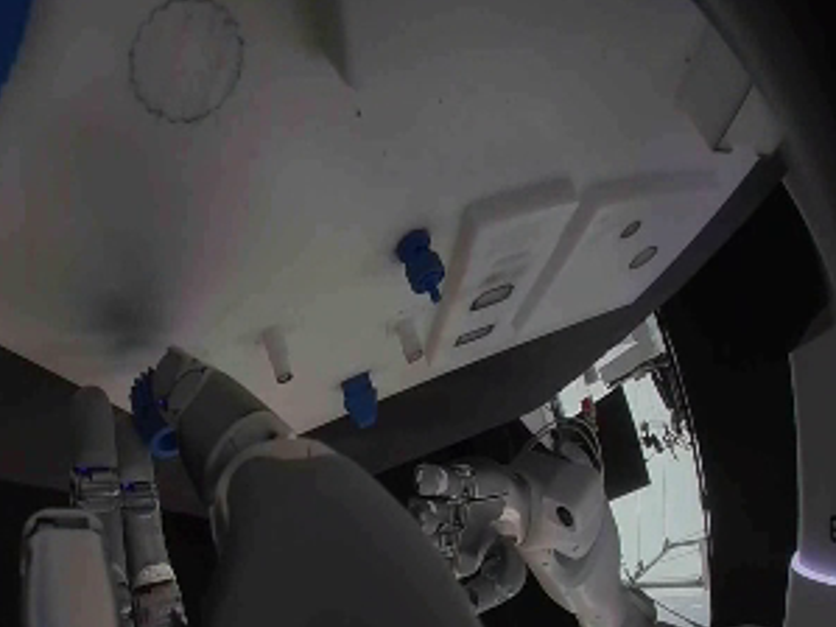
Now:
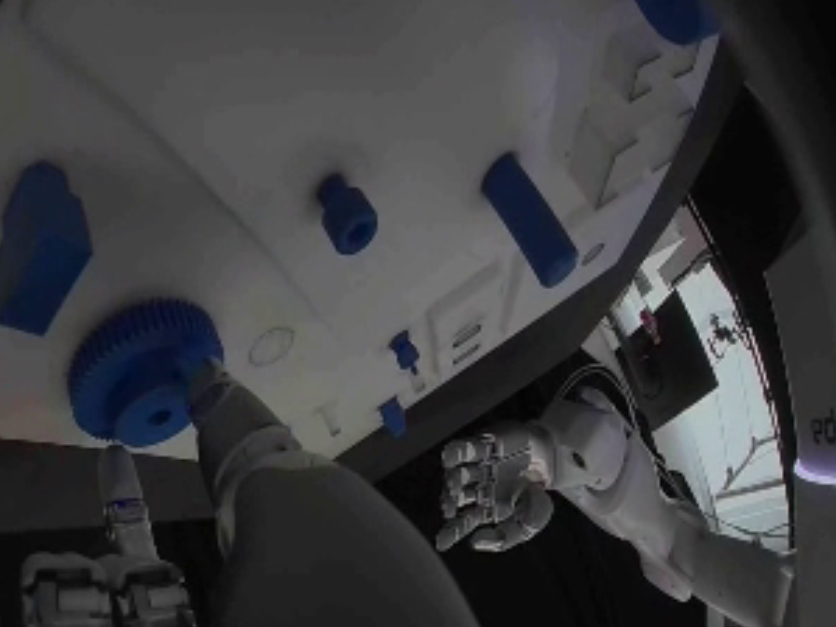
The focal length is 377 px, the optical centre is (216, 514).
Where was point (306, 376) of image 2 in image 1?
[253, 232]
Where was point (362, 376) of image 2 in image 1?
[339, 297]
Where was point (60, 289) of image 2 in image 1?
moved
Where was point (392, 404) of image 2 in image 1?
[362, 383]
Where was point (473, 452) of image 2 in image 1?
[447, 483]
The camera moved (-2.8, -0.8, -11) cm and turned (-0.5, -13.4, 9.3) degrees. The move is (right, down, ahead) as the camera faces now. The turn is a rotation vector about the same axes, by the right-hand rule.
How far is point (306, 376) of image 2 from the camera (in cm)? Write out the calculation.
In image 1: (253, 232)
Lens distortion: too large to triangulate
Depth ~ 20.7 cm
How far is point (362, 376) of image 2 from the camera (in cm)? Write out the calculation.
In image 1: (339, 297)
Lens distortion: too large to triangulate
Depth ~ 23.7 cm
